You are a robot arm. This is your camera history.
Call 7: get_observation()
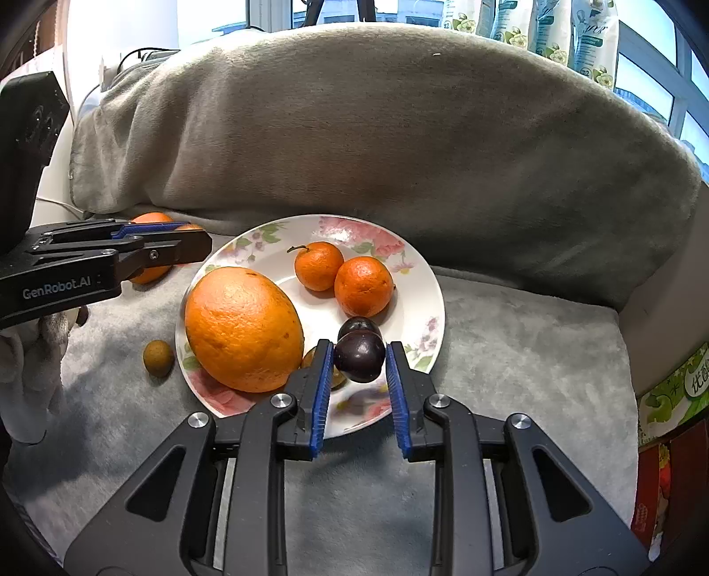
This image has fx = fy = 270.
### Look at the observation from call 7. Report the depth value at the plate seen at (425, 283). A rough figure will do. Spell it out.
one hundred seventy-nine millimetres

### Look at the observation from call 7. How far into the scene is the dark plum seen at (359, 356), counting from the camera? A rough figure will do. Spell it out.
one hundred fifteen millimetres

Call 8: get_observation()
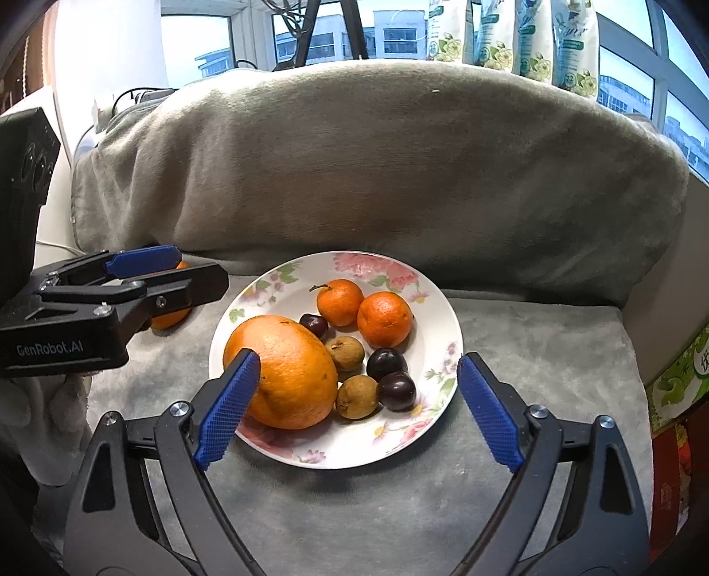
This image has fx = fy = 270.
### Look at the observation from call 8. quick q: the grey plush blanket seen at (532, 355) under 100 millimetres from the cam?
no

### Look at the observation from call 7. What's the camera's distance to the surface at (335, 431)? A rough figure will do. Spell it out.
one hundred thirteen millimetres

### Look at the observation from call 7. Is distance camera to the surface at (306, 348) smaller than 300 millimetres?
yes

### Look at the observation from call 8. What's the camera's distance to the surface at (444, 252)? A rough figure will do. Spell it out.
two hundred nineteen millimetres

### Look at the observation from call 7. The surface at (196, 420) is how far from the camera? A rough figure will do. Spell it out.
sixty-two millimetres

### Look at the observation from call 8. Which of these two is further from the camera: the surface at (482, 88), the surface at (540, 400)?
the surface at (540, 400)

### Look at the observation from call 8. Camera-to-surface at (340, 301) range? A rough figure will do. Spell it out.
two hundred one millimetres

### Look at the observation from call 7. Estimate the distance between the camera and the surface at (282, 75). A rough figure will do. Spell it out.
one hundred forty-five millimetres

